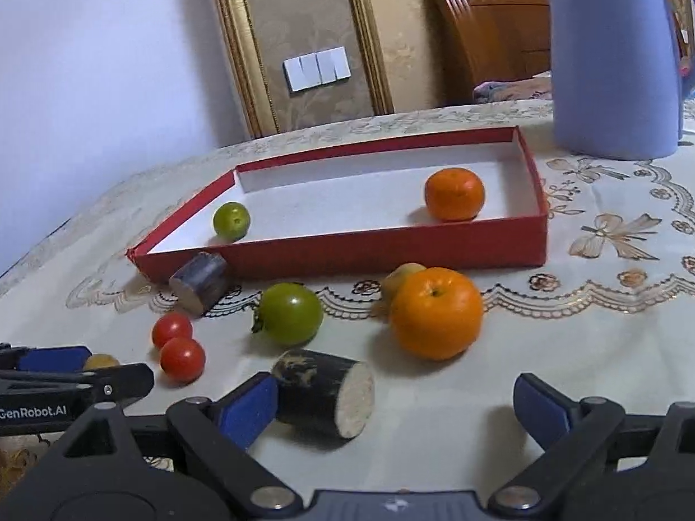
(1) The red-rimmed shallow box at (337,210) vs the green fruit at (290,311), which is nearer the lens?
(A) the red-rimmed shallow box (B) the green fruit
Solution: B
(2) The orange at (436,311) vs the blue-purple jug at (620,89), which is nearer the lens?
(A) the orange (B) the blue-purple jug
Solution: A
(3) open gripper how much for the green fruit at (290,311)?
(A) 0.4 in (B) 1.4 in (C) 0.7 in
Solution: B
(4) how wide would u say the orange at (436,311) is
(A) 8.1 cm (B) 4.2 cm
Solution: B
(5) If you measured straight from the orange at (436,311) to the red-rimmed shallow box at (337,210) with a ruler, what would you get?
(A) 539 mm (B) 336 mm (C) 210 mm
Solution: C
